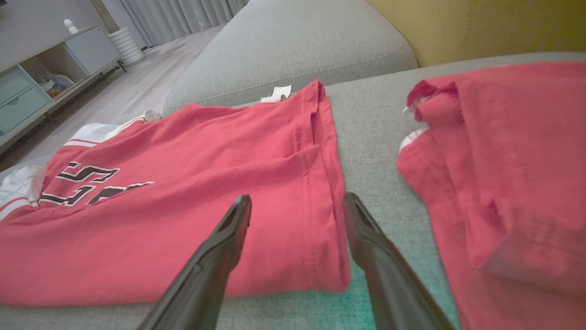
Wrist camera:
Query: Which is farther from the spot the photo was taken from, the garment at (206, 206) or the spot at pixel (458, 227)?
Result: the garment at (206, 206)
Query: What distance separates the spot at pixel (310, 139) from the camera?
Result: 17.6 cm
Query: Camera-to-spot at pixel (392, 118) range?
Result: 19.2 cm
